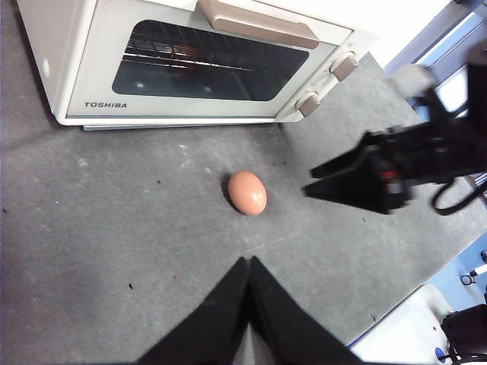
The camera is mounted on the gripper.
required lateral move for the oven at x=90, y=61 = left
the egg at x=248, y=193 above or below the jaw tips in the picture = above
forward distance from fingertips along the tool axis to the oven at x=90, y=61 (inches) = 8
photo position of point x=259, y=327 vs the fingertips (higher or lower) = lower
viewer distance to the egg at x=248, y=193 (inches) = 17
